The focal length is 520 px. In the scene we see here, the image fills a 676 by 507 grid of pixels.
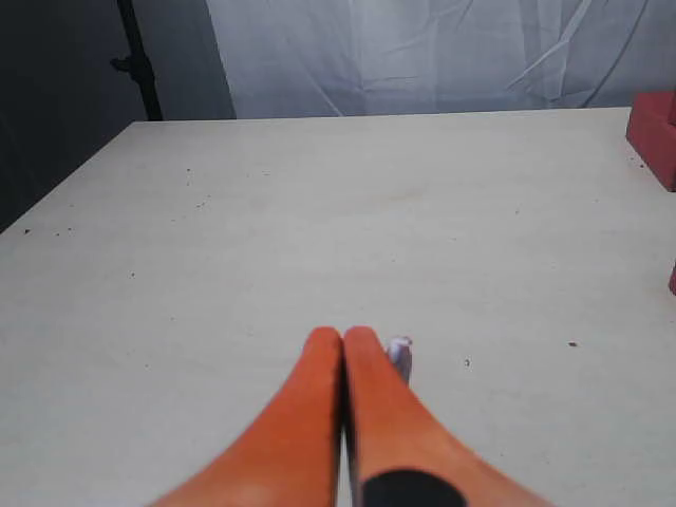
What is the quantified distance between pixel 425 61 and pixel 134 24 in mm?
384

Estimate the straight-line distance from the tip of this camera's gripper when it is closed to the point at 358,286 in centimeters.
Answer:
27.5

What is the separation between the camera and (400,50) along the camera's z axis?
675mm

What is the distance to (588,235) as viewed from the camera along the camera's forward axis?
0.423 metres

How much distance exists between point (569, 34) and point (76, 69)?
0.679 m

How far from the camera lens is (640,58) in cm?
63.5

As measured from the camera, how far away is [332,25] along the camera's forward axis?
672 mm

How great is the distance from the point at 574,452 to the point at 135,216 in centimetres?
41.7

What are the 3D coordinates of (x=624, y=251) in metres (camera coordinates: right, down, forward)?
(0.221, 0.017, 0.401)

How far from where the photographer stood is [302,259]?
1.406 ft

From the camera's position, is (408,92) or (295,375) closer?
(295,375)

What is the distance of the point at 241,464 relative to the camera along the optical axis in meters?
0.067

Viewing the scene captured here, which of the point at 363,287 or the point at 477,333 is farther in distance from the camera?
the point at 363,287

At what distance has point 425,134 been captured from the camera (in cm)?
60.7

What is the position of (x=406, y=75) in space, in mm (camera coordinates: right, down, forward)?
(94, -205, 692)

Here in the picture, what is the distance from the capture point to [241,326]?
1.210 feet

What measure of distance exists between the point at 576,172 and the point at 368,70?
0.312 meters

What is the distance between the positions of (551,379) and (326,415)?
0.271 meters

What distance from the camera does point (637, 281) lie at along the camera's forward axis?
374 millimetres

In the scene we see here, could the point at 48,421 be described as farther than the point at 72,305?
No

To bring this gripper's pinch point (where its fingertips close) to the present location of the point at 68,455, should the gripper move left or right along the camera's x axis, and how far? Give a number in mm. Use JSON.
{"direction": "left", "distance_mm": 153}

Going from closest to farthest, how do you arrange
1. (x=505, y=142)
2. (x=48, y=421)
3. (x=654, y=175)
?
(x=48, y=421) < (x=654, y=175) < (x=505, y=142)

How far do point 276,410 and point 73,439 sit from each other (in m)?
0.281

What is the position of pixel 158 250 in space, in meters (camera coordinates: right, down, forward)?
(-0.155, 0.019, 0.456)

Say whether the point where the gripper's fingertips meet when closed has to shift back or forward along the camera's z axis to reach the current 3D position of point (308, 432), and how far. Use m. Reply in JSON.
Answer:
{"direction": "back", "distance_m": 0.045}

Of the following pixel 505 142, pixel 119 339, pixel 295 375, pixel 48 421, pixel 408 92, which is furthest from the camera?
pixel 408 92

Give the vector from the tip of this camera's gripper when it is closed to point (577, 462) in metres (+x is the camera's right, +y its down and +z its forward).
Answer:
(0.122, 0.087, 0.149)
